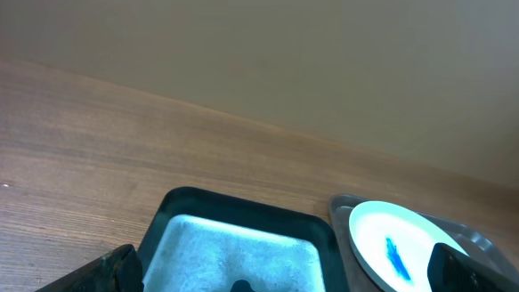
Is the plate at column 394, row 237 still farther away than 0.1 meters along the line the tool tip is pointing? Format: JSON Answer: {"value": true}
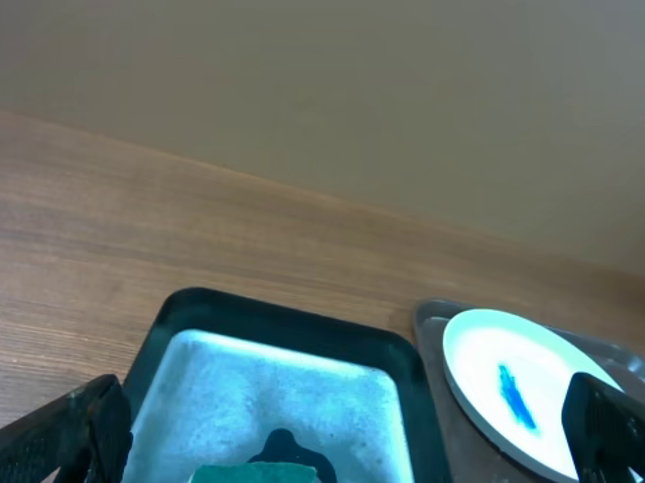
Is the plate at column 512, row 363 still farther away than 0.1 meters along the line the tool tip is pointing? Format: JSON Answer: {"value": true}
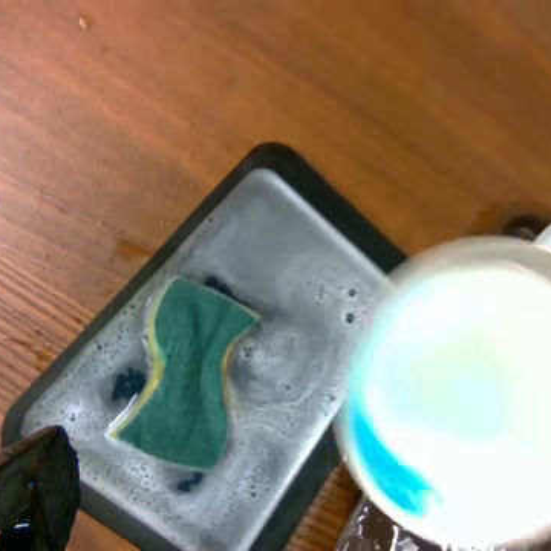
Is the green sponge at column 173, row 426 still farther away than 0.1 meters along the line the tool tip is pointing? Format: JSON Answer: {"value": true}
